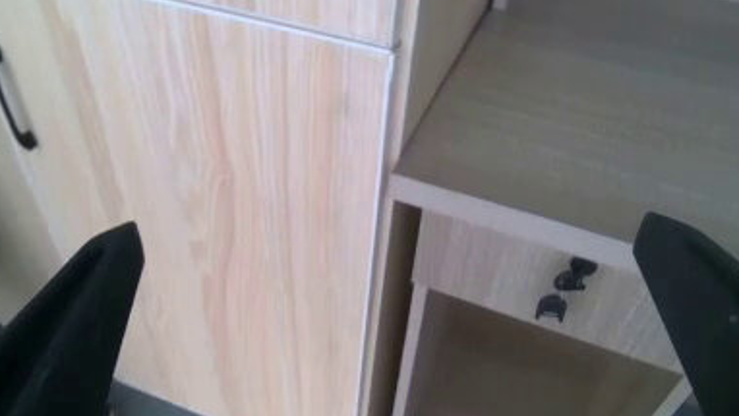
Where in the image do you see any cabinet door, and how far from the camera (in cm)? (211, 217), 70.0 centimeters
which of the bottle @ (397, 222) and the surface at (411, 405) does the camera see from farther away I can't answer that: there isn't a bottle in the photo.
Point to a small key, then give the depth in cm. (561, 283), 55.1 centimeters
